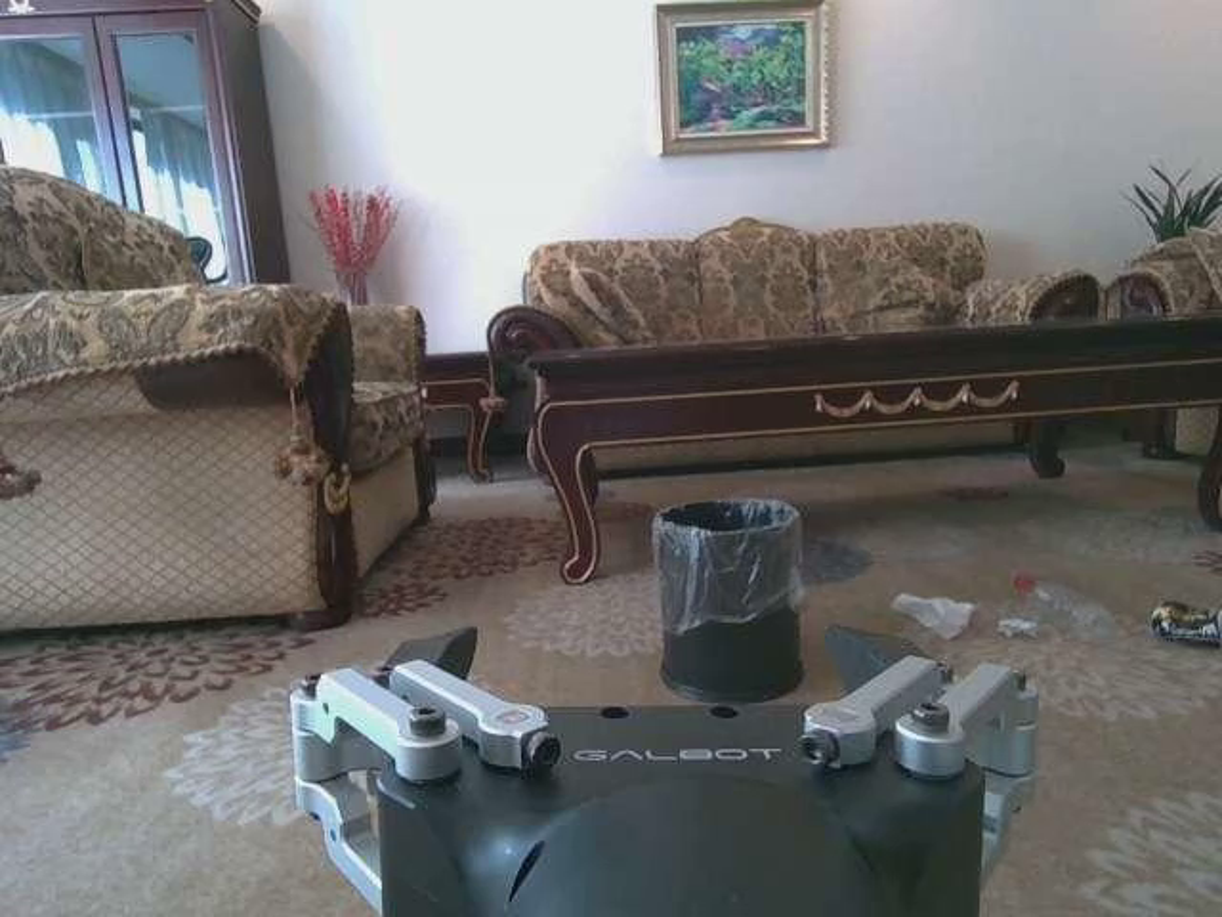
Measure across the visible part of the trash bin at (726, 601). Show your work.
Real size ≈ 20.1 cm
Edge pixels: (662, 602), (799, 600)
Size in the image = √((799 - 662)² + (602 - 600)²) = 137 px
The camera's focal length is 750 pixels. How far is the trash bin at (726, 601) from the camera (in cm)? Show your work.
Distance = focal length · real size / size in the image = 750 · 20.1 / 137 = 110.0 cm
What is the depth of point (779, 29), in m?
3.419
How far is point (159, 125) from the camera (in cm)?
306.3
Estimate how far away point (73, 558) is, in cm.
140.7
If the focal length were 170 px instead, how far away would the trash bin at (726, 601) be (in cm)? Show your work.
Distance = focal length · real size / size in the image = 170 · 20.1 / 137 = 24.9 cm
